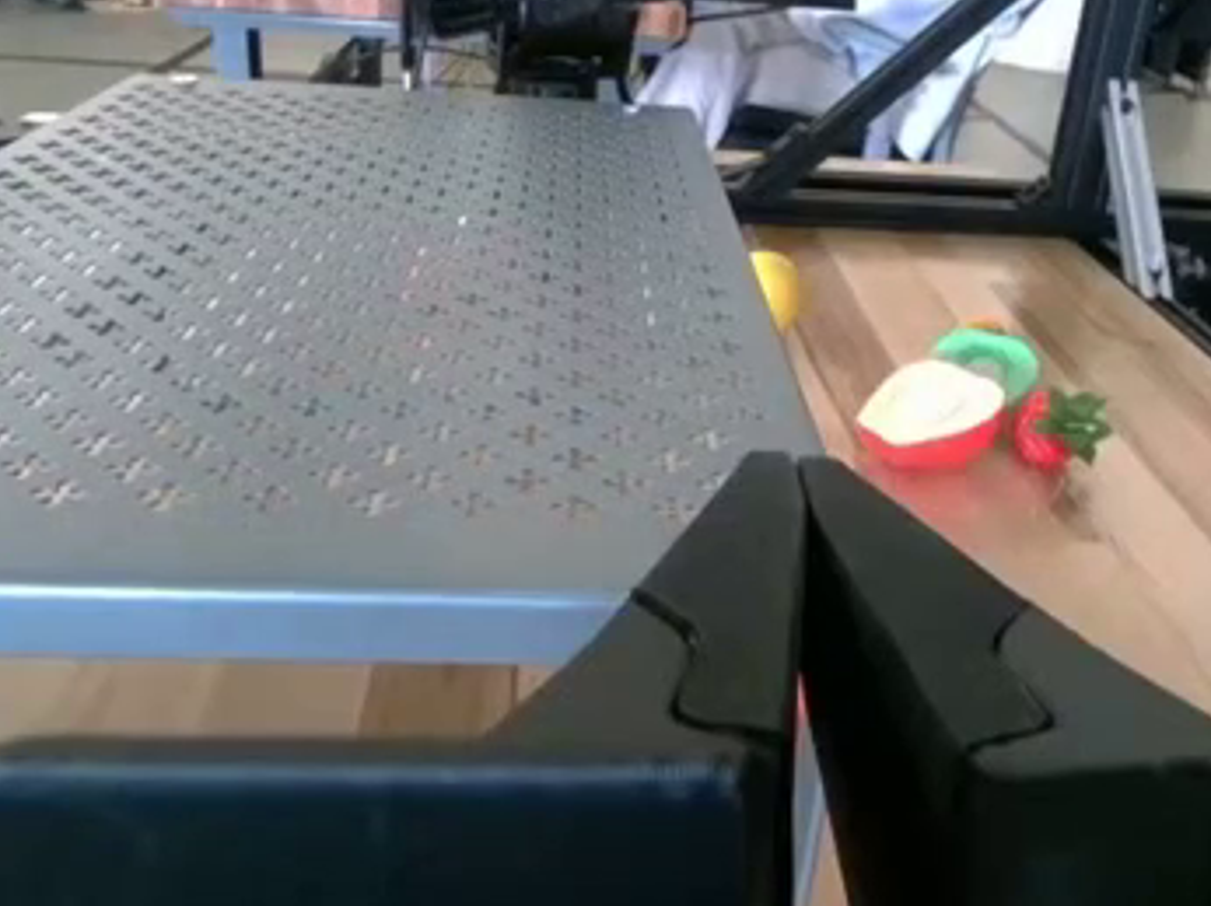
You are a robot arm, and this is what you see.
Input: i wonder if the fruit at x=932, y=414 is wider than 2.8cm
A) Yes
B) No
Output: A)
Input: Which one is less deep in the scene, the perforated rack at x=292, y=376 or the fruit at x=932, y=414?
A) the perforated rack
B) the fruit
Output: A)
